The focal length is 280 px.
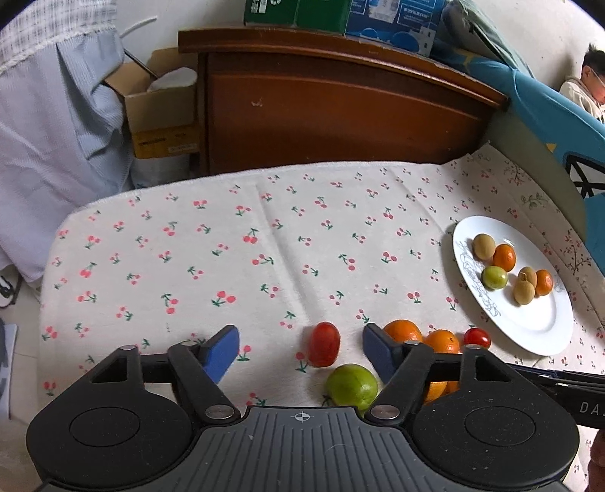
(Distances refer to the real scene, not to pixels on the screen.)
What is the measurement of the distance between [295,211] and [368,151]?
19.0 cm

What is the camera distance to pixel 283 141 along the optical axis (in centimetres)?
35.0

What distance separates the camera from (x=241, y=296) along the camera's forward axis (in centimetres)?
20.8

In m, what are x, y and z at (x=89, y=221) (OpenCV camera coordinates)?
(-0.214, -0.040, 0.221)

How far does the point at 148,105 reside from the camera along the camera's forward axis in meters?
0.358

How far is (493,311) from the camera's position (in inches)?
8.67

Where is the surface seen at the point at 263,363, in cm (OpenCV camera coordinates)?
(-2.7, 6.7, 17.7)

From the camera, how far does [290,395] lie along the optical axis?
0.165 m

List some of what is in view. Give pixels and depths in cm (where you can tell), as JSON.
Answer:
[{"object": "person", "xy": [584, 87]}, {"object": "red cherry tomato", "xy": [323, 343], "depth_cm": 17.7}, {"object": "dark wooden cabinet", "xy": [340, 110], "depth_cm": 32.8}, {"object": "green fruit", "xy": [352, 384], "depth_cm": 15.1}]

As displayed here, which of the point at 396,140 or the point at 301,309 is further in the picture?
the point at 396,140

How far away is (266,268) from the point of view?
0.228 m

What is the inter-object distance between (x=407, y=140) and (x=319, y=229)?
0.239 metres

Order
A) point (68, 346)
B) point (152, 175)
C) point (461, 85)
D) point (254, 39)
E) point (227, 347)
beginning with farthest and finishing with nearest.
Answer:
point (152, 175) → point (461, 85) → point (254, 39) → point (68, 346) → point (227, 347)

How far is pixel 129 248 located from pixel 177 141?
0.997 feet

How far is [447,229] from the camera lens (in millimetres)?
305

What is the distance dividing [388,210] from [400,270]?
0.085m

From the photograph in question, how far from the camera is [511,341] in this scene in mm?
213

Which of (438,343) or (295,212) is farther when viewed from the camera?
(295,212)
